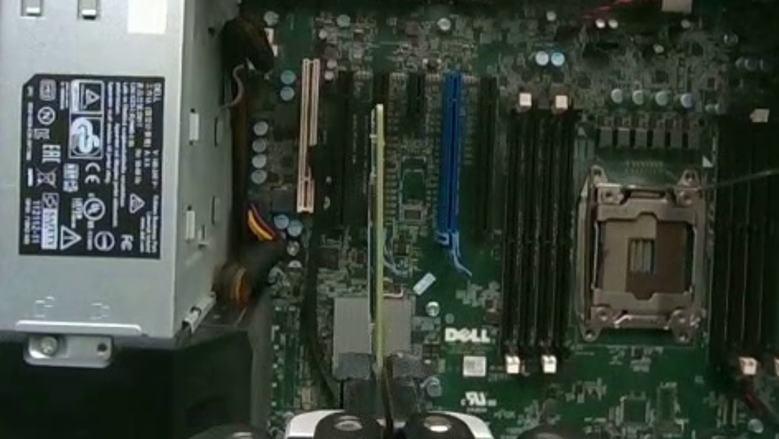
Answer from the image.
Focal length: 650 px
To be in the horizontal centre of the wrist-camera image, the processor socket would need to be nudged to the left.
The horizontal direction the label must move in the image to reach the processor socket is right.
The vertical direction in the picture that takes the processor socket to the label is up.
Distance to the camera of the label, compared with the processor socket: closer.
